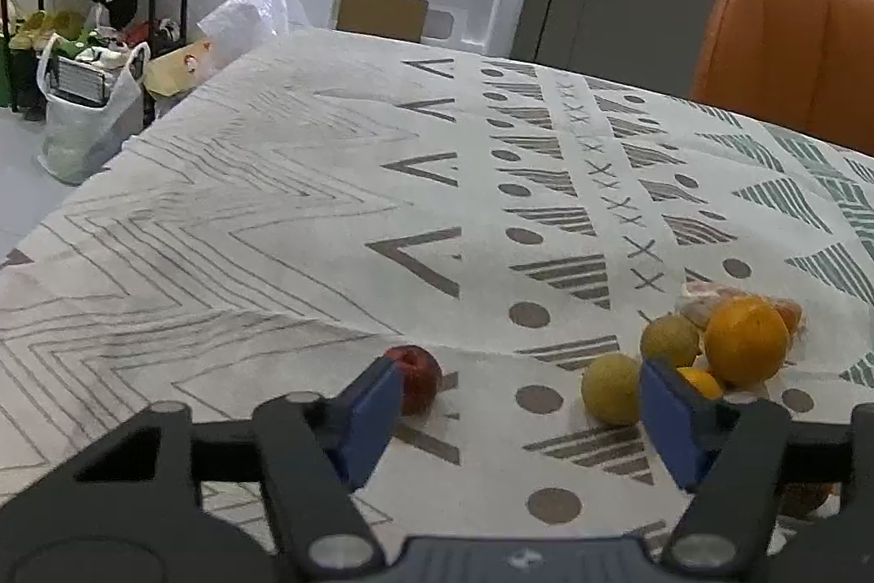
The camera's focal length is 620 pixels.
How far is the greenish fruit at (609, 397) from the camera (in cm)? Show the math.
Physical size ≈ 2.9 cm
Endpoints: (608, 428), (611, 353)
Size in the image = √((611 − 608)² + (428 − 353)²) = 75 px
Depth = focal length × physical size ÷ size in the image = 620 × 2.9 ÷ 75 = 24.0 cm
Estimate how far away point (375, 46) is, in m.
0.501
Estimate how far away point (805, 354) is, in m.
0.290
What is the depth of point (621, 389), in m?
0.224
